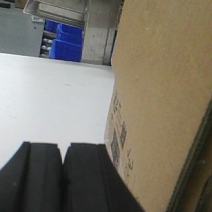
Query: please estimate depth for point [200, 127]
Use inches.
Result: about 5.9 inches
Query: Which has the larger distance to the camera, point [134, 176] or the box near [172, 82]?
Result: point [134, 176]
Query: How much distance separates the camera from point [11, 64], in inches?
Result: about 25.5 inches
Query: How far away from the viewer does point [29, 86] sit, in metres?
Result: about 0.581 metres
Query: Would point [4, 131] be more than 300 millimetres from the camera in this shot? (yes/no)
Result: yes
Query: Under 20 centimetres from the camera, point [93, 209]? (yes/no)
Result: yes
